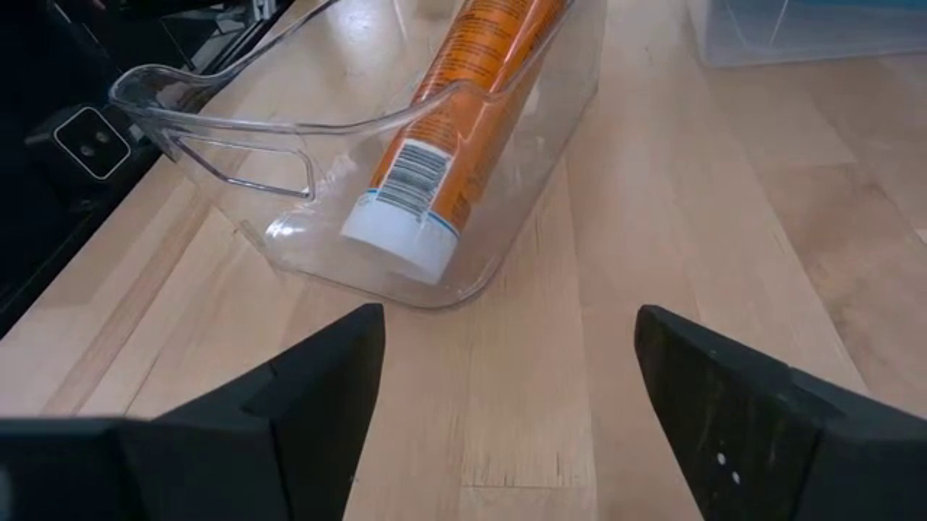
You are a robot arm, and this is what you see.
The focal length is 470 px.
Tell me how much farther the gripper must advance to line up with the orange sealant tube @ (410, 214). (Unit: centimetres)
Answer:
9 cm
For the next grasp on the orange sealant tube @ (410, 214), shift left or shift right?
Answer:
Left
